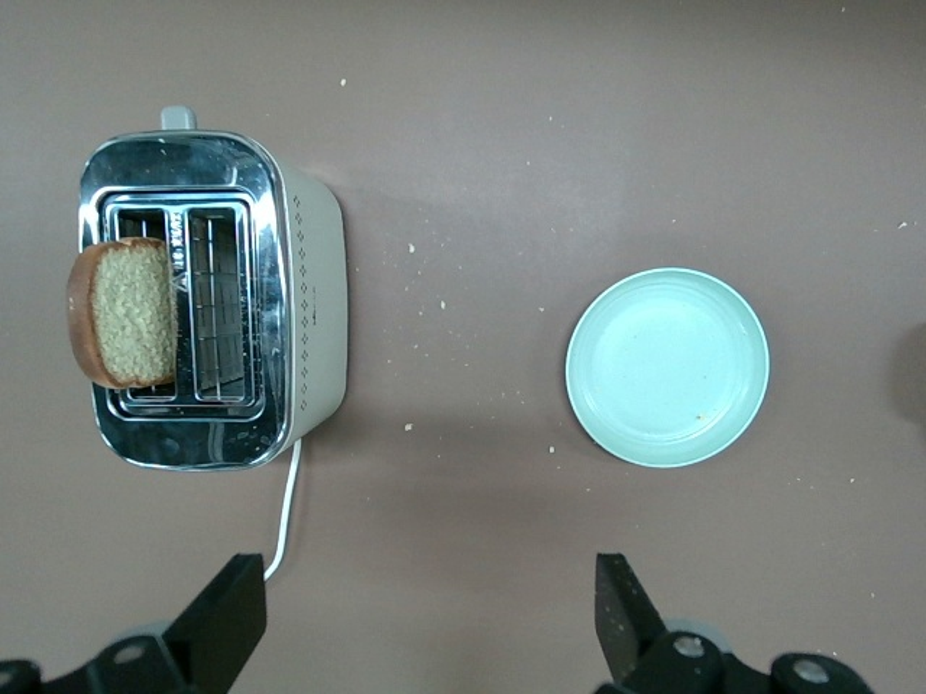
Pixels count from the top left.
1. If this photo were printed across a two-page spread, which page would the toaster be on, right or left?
left
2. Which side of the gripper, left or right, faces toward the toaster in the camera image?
left
